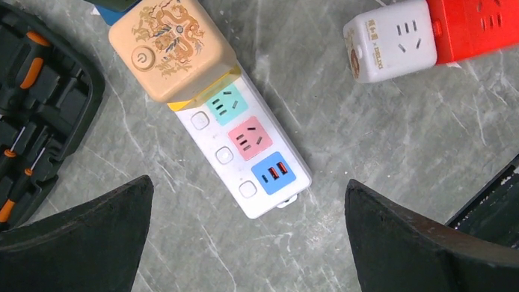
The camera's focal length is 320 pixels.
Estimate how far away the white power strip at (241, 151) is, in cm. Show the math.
Physical span: about 7.9 cm
Endpoints: (215, 169), (280, 126)
Span in pixels = sqrt((280 - 215)^2 + (169 - 126)^2) = 78 px
Depth = focal length * physical span / span in pixels = 320 * 7.9 / 78 = 32.4 cm
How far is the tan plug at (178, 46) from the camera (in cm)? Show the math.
Physical span: about 5.7 cm
Endpoints: (137, 78), (212, 21)
Span in pixels = sqrt((212 - 137)^2 + (78 - 21)^2) = 94 px
Depth = focal length * physical span / span in pixels = 320 * 5.7 / 94 = 19.4 cm
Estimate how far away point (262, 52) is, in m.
0.330
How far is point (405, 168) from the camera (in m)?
0.337
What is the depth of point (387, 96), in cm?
32.4
